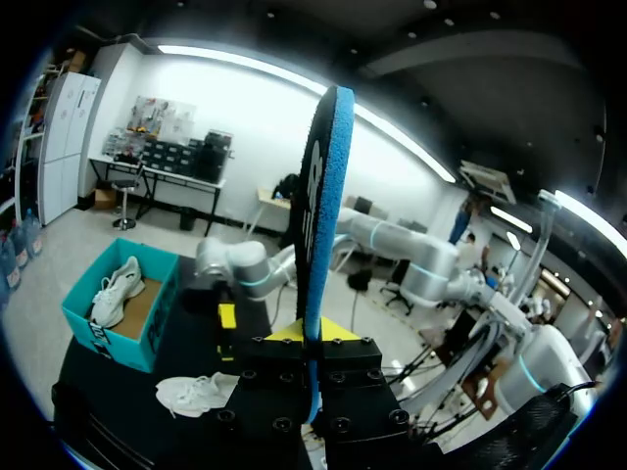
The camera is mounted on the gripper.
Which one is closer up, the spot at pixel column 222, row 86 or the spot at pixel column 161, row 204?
The spot at pixel column 222, row 86 sits closer.
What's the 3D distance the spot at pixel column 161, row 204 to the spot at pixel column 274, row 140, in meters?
Looks like 2.06 m.
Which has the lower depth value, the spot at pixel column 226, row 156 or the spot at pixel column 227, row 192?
The spot at pixel column 226, row 156, I think.
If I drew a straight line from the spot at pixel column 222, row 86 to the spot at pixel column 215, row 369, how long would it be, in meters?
3.27 m or so.
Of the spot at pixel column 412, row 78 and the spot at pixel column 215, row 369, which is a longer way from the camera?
The spot at pixel column 412, row 78 is the farther one.
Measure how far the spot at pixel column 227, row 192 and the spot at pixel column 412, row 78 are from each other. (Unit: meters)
Roughly 3.32 m.
